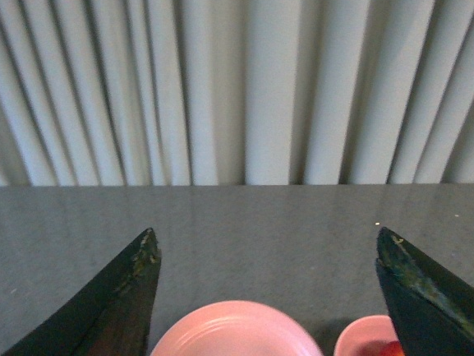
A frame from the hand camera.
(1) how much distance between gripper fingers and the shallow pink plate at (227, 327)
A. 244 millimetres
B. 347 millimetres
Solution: B.
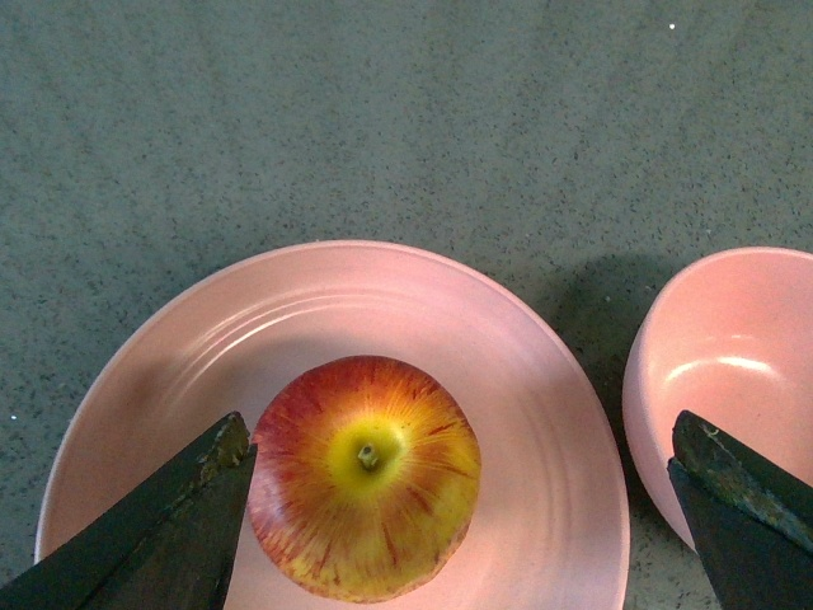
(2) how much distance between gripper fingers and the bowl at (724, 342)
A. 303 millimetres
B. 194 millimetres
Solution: B.
